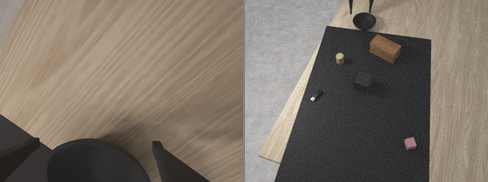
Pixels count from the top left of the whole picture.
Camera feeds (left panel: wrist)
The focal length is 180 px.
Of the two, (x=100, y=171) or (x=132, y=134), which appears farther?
(x=100, y=171)

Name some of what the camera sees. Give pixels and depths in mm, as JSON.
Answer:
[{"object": "bowl", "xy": [93, 163], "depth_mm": 175}]

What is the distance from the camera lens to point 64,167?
0.172 metres

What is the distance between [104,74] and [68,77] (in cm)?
3.2

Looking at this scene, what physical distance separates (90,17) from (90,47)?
20mm

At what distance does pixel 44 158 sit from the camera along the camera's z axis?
0.196m

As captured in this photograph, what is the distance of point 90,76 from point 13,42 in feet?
0.230

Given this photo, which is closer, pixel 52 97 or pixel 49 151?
pixel 52 97

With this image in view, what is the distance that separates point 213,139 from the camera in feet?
0.455

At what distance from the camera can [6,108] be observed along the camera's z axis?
18.2cm

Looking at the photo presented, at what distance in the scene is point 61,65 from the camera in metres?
0.148

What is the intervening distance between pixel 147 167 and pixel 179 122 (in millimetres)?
56

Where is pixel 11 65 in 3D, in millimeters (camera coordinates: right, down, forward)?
(-97, -22, 160)

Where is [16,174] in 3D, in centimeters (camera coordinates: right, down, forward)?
(-12.6, 10.0, 22.0)

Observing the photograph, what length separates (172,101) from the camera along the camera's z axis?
13.6 centimetres

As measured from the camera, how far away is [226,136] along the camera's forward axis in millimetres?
135

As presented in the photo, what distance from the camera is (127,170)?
0.167 metres

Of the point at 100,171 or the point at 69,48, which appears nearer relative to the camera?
the point at 69,48
